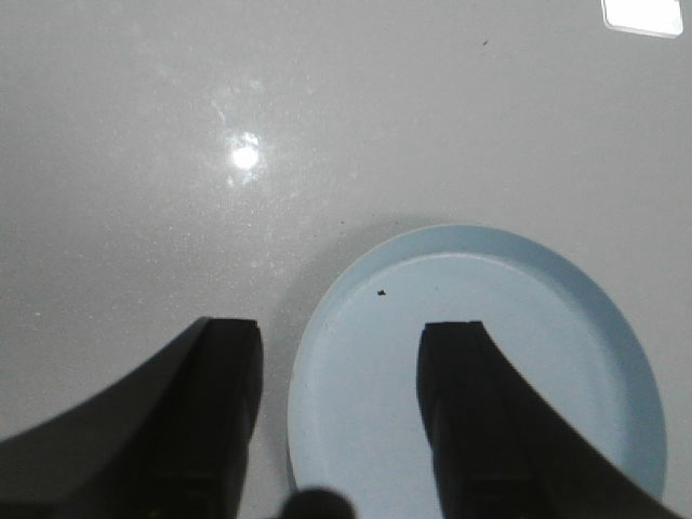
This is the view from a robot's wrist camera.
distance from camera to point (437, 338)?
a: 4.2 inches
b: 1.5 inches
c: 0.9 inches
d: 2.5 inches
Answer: a: 4.2 inches
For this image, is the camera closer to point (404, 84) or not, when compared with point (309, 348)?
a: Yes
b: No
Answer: b: No
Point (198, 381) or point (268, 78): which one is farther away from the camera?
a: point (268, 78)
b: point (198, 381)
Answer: a: point (268, 78)
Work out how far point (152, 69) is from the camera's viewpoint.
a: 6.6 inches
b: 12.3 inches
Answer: b: 12.3 inches
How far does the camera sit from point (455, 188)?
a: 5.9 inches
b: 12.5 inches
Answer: b: 12.5 inches
